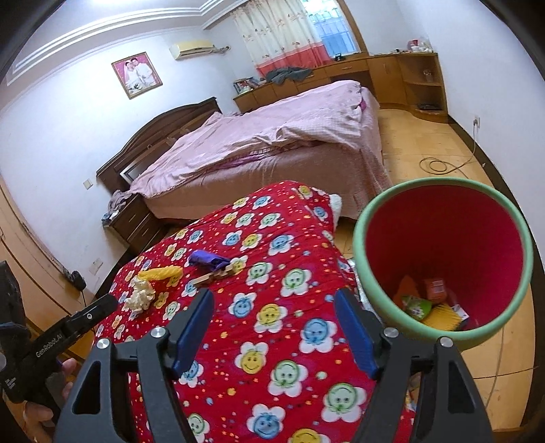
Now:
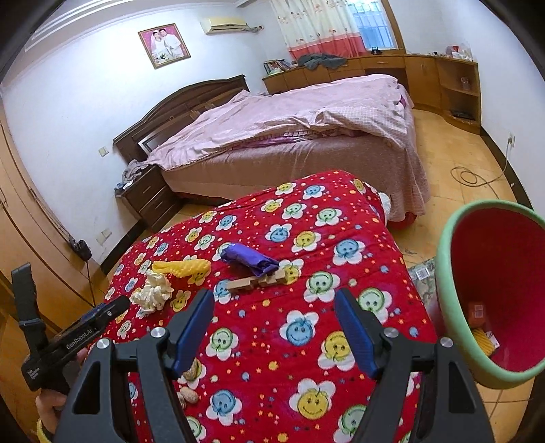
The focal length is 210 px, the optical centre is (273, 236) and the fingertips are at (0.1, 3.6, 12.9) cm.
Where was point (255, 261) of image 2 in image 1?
[209, 260]
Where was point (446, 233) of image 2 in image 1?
[362, 217]
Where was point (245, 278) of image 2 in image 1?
[205, 275]
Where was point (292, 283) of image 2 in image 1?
[239, 273]
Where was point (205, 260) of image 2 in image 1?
[178, 267]
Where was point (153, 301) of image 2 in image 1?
[140, 302]
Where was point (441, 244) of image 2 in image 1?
[356, 227]
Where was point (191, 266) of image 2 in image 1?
[167, 271]
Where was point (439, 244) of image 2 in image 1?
[355, 227]
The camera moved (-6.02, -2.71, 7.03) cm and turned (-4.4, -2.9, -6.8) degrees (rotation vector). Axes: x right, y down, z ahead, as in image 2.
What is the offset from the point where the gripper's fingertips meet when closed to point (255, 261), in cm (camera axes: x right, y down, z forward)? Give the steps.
In image 1: (209, 260)
Lens distortion: small
Corrected for the turn = (209, 260) rotated by (4.4, 2.9, 6.8) degrees = (219, 237)
Disparity in x = 219 - 255 = -36 px
Pixels from centre = 219 - 273 = -54 px
Depth = (focal length × move right - pixels from centre × move ahead) / disparity = (210 × (-6.02) - (-54) × 7.03) / (-36) = (-1264.2 - (-379.62)) / (-36) = -884.58 / (-36) = 24.6 cm
Right of the camera = (x - centre x) × depth / focal length = (255 - 273) × 24.6 / 210 = -2.1 cm
Down from the camera = (y - centre y) × depth / focal length = (261 - 236) × 24.6 / 210 = 2.9 cm
From the fingertips = (right, down, depth) - fingertips = (-2.1, 2.9, 24.6) - (0.1, 3.6, 12.9) = (-2.2, -0.7, 11.7) cm
Would the fingertips close on that exact spot? no
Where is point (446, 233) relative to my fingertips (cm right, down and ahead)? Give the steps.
In image 1: (362, 217)
Lens distortion: too large to triangulate
Estimated depth ≈ 17.2 cm
Right of the camera ≈ 19.0 cm
Down from the camera ≈ -0.4 cm
From the fingertips = (right, down, depth) - fingertips = (19.0, -0.4, 17.2) - (0.1, 3.6, 12.9) = (18.9, -4.0, 4.3) cm
Would the fingertips close on that exact spot? no
